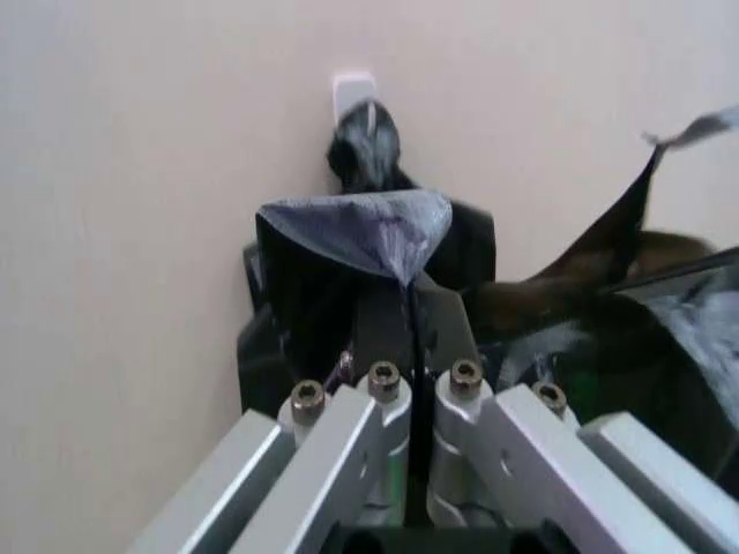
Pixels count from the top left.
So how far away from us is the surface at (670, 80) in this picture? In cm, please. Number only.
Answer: 63.8
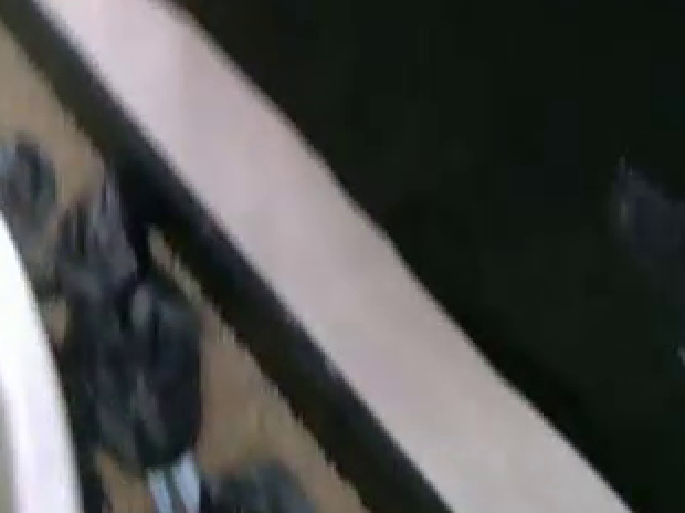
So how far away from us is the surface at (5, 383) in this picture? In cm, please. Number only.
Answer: 12.5
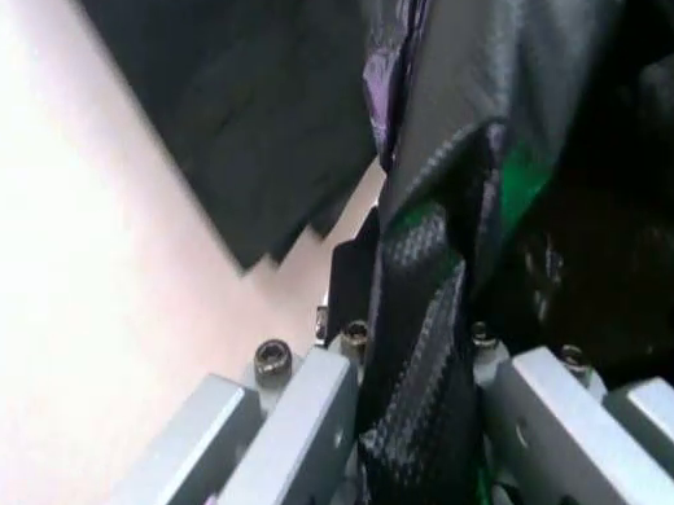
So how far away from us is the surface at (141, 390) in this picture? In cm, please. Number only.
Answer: 36.0
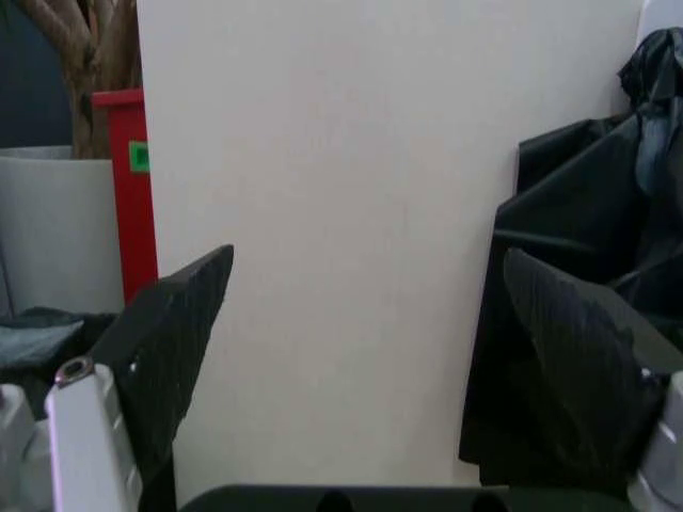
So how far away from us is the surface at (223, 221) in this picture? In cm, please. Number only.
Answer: 45.5
